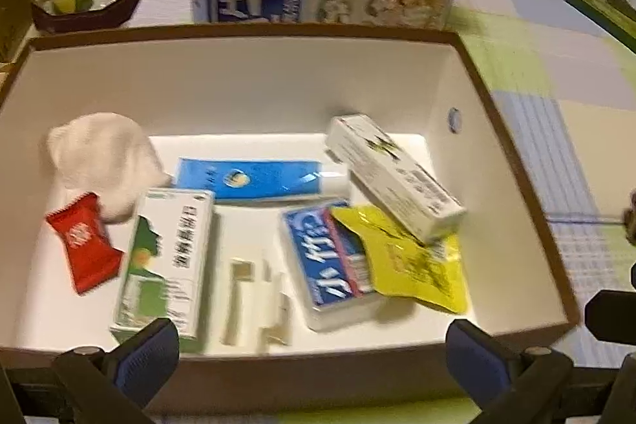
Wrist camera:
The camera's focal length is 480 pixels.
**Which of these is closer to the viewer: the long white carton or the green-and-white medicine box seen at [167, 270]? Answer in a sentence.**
The green-and-white medicine box is closer to the camera.

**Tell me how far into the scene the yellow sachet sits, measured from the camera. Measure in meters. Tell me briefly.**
Approximately 0.324 metres.

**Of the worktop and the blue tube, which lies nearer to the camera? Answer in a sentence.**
It looks like the blue tube is nearer.

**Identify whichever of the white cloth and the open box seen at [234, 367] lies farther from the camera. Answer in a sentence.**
That's the white cloth.

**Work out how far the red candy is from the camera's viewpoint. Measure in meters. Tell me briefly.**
Approximately 0.317 metres.

